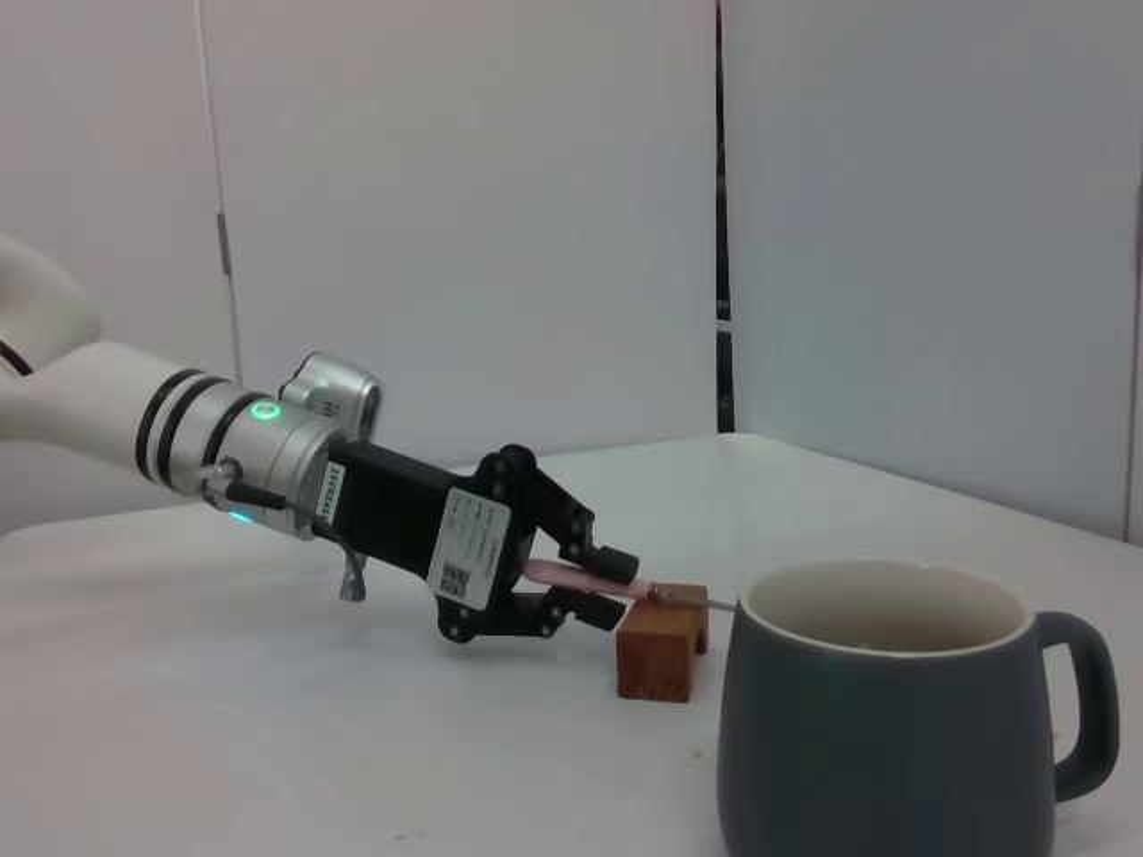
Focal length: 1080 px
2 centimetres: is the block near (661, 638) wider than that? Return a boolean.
true
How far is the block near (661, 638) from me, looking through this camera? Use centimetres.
Its depth is about 43.6 centimetres.
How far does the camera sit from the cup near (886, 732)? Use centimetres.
Roughly 27.0 centimetres.
